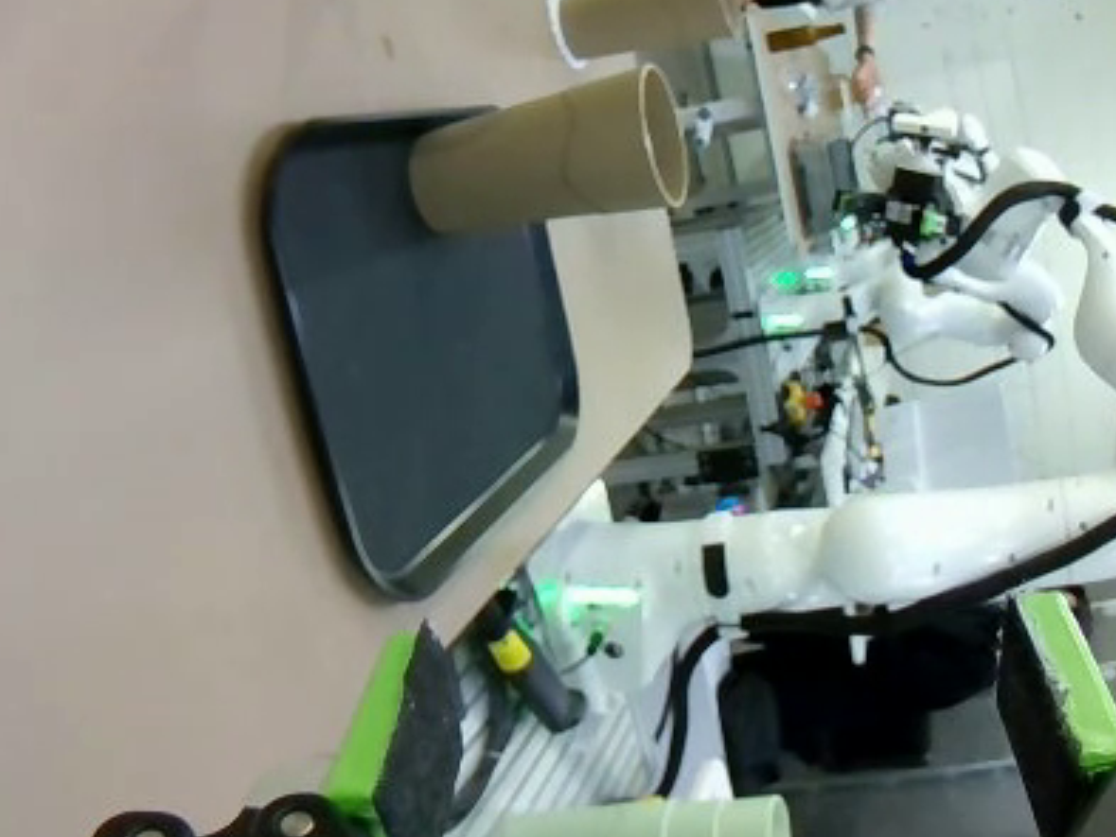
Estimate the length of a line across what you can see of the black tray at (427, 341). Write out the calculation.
Real size ≈ 26.1 cm
Edges: (379, 119), (472, 540)
Size in the image = √((472 - 379)² + (540 - 119)²) = 431 px
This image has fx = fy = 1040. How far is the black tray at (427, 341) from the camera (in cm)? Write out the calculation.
Depth = focal length × real size / size in the image = 1040 × 26.1 / 431 = 63.0 cm
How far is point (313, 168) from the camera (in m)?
0.527
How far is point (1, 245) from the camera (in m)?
0.323
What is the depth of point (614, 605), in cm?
102.8
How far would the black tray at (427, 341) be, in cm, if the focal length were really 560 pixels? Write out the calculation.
Depth = focal length × real size / size in the image = 560 × 26.1 / 431 = 33.9 cm
